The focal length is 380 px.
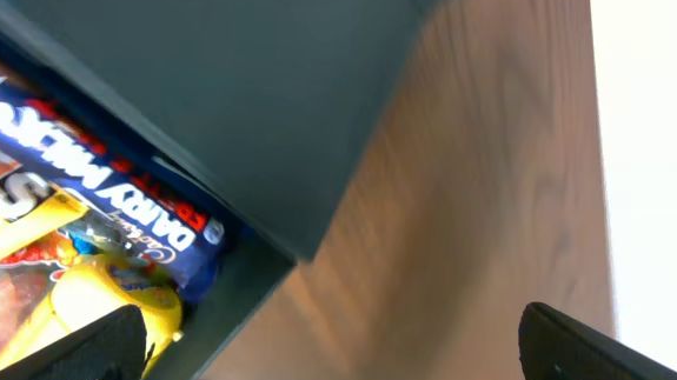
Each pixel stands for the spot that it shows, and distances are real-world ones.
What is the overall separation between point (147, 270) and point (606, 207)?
0.479 m

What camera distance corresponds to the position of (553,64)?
1.091 feet

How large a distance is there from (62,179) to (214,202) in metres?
0.064

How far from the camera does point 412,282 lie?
331 millimetres

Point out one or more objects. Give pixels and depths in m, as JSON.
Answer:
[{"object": "bar", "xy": [93, 185], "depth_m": 0.148}, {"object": "lid", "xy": [224, 79], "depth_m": 0.178}]

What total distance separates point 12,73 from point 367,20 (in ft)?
0.603

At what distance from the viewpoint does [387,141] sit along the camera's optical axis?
27.5cm

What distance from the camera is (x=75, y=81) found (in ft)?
0.419

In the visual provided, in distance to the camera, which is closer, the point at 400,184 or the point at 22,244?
the point at 22,244

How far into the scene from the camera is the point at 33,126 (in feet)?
0.447

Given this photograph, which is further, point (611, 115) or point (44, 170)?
point (611, 115)

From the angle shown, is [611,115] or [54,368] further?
[611,115]

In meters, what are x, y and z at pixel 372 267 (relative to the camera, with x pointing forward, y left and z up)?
(0.304, -0.027, -0.062)

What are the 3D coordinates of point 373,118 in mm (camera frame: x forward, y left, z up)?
(261, -24, 49)

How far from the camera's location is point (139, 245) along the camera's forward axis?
0.165 meters

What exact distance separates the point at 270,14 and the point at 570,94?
0.955 feet

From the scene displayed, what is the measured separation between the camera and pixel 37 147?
0.448ft

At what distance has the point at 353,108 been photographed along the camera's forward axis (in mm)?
247
